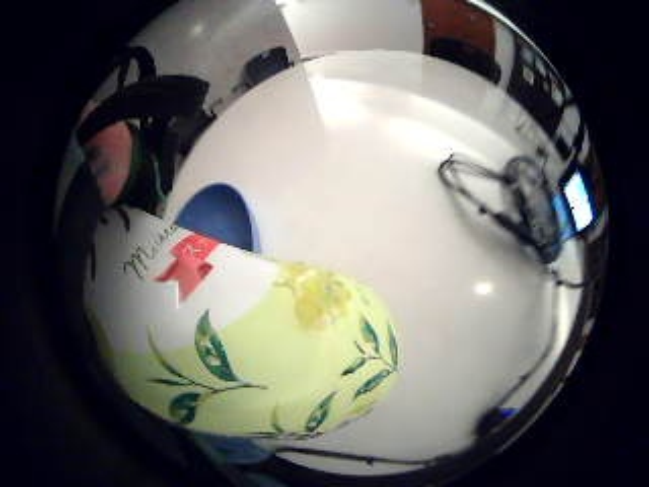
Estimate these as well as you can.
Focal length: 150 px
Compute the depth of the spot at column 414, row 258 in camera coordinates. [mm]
129 mm
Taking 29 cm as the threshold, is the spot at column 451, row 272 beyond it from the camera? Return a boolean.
false
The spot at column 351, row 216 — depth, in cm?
15.2 cm
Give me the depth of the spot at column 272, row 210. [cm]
17.3 cm
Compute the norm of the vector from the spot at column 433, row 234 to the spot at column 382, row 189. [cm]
6.9 cm
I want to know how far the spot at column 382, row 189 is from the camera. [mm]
155 mm
